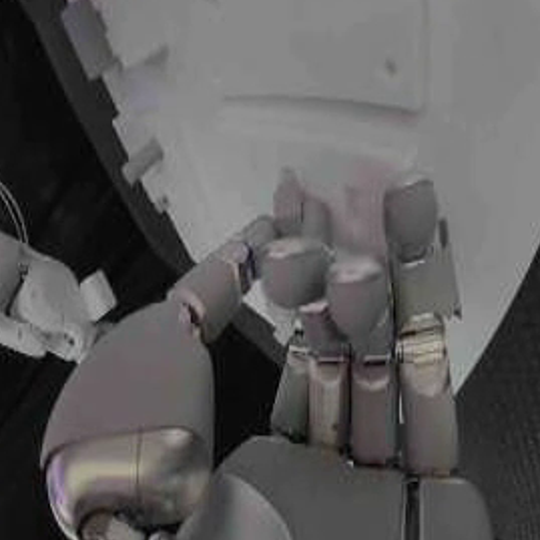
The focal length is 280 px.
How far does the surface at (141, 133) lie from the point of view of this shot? I'd estimate 9.3in.
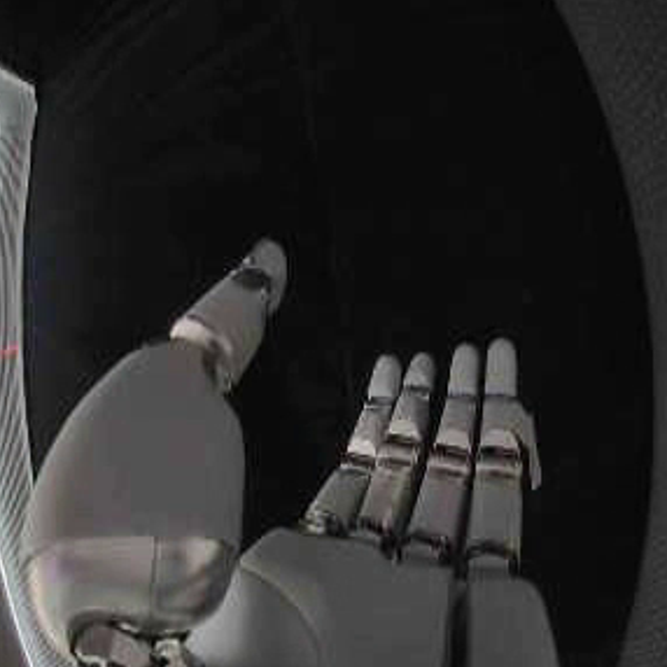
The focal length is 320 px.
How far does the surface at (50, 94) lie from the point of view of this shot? I'd estimate 42.0in.
